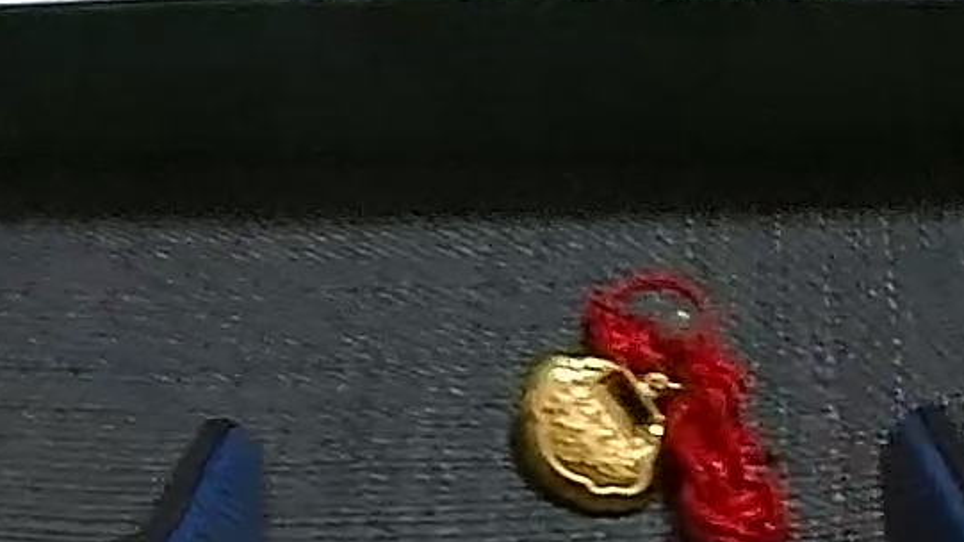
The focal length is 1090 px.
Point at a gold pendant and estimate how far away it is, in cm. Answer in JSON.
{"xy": [587, 421], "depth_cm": 13.1}
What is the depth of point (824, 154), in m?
0.168
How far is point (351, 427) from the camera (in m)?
0.138
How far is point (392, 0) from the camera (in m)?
0.138
